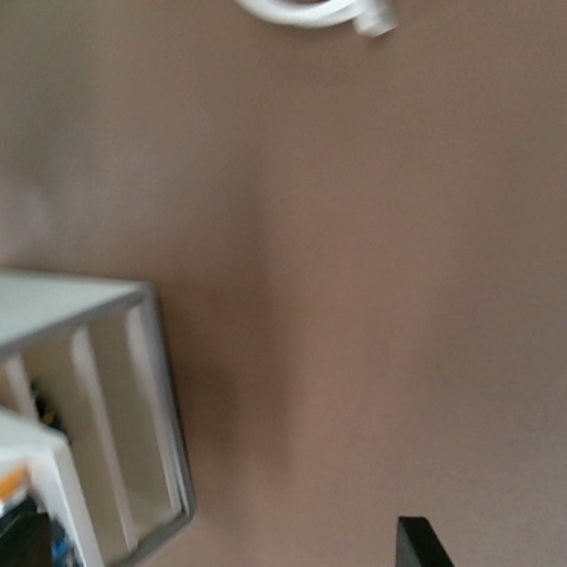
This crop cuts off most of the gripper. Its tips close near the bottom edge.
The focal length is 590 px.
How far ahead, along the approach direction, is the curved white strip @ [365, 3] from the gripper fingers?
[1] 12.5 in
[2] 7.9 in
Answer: [2]
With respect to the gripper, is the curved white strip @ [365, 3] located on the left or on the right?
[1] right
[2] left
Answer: [1]
